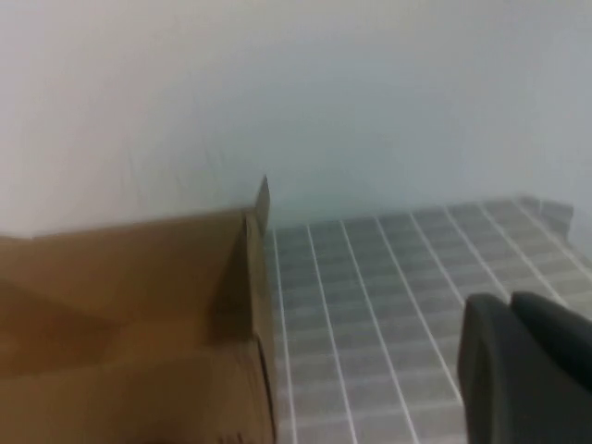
i need the depth for the box seen at (140, 306)
In millimeters, please. No need to be exact.

617 millimetres

Has point (85, 109) got more than 400 millimetres of space between it and the camera? (yes/no)

yes

Which one is farther, camera-wise: point (219, 139) or point (54, 378)?

point (219, 139)

Please tell me whether point (256, 150) or point (363, 400) is farther from the camera.

point (256, 150)

Is point (102, 399) located more distant from the camera compared to point (91, 276)? (yes/no)

no

Distance of the box seen at (140, 306) relative to point (85, 109) (millimeters)? No need to be exact.

265 millimetres

Estimate the distance that separates point (363, 400) and point (219, 139). In millimeters, please. No need to be exact.

391 millimetres

